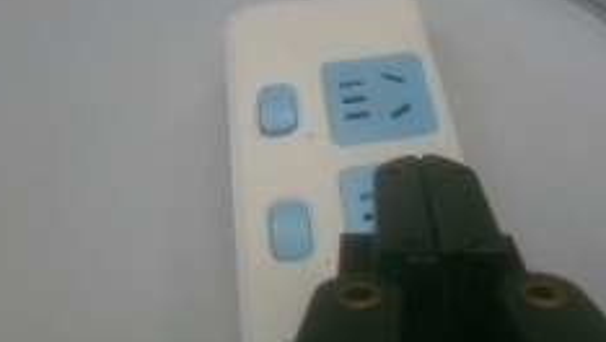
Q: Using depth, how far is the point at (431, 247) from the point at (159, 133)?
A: 6.2 inches.
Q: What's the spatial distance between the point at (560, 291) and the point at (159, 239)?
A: 6.0 inches.
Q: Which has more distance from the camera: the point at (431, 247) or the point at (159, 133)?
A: The point at (159, 133).
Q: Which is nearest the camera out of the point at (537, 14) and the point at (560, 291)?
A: The point at (560, 291).
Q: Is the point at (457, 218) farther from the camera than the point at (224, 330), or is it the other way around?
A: The point at (224, 330).
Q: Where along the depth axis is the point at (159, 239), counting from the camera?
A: 7.8 inches.
